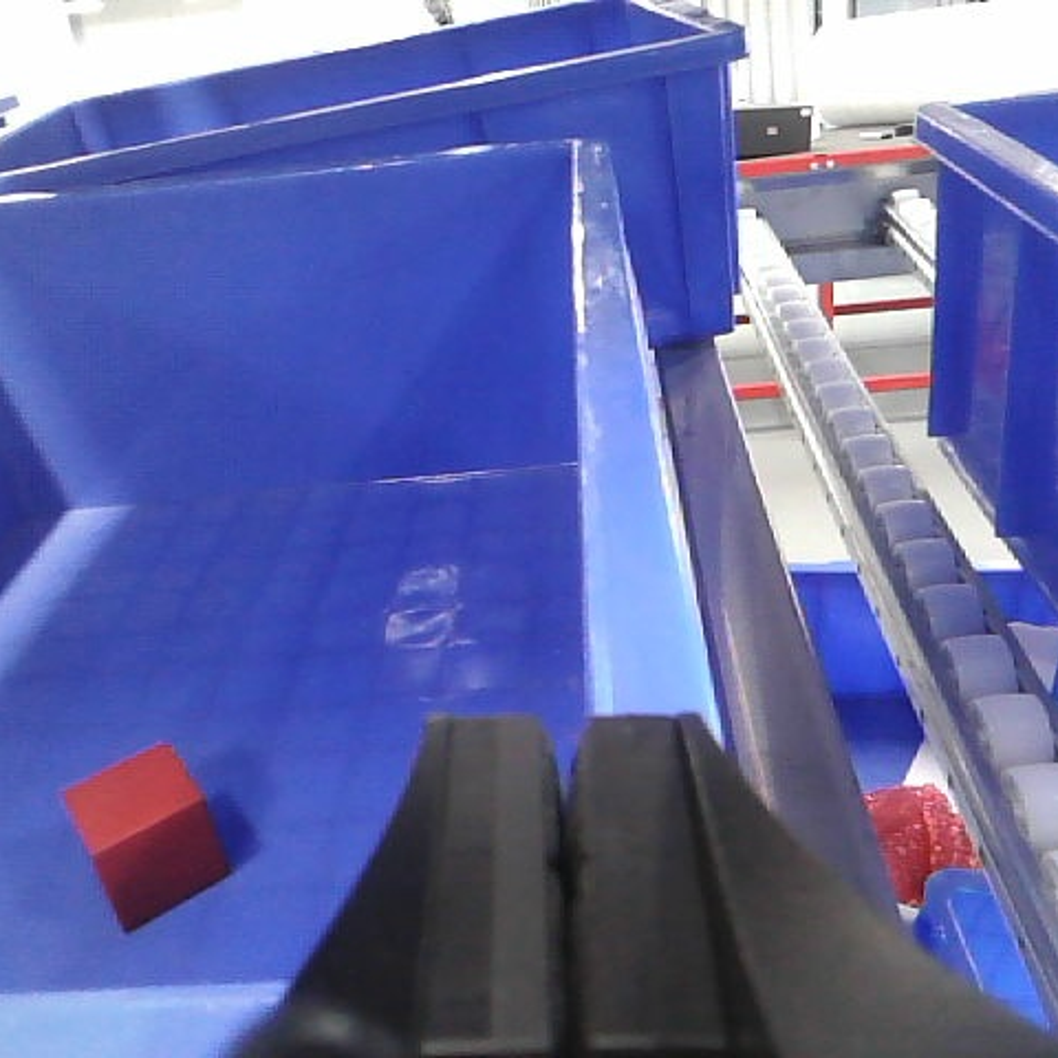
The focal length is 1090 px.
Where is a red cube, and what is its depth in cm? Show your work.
Position in the image: (146, 829)
Opposite edges: (117, 762), (181, 900)
Size in the image = sqrt((181 - 117)**2 + (900 - 762)**2) = 152 px
True size ~ 4.8 cm
Distance from the camera = focal length * true size / size in the image = 1090 * 4.8 / 152 = 34.4 cm
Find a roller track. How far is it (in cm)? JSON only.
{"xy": [955, 640], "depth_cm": 43.0}
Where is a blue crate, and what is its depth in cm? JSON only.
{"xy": [616, 441], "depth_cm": 23.6}
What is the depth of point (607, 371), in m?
0.270
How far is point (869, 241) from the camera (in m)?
1.027
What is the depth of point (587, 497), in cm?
21.8
